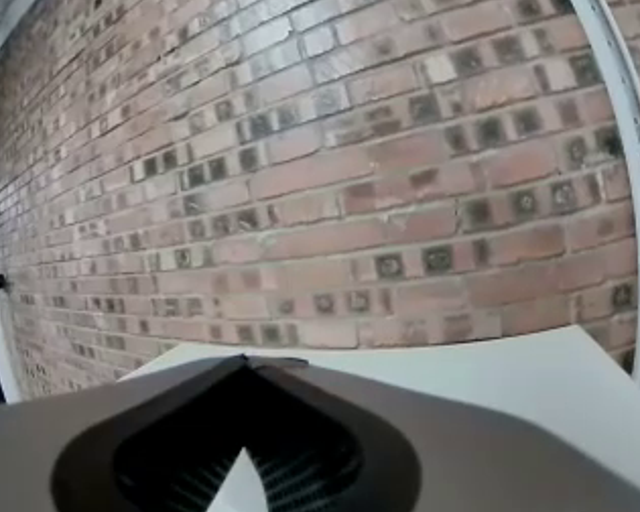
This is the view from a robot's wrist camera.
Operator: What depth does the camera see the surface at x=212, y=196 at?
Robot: 62.4 centimeters
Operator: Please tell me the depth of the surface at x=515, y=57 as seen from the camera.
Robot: 41.5 centimeters
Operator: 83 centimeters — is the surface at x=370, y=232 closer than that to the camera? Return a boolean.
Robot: True
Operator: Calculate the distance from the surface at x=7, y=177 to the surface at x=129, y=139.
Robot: 109.0 centimeters
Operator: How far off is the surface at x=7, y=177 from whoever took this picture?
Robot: 100.1 centimeters
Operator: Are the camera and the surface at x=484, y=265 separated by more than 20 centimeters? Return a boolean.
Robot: True
